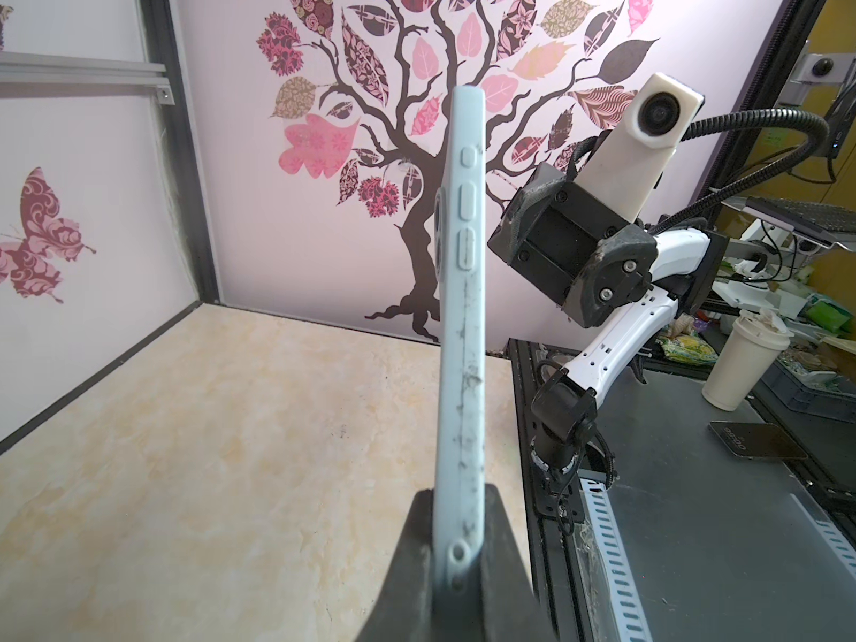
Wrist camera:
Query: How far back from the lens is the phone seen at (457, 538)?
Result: The camera is 7.1 centimeters from the phone seen at (457, 538).
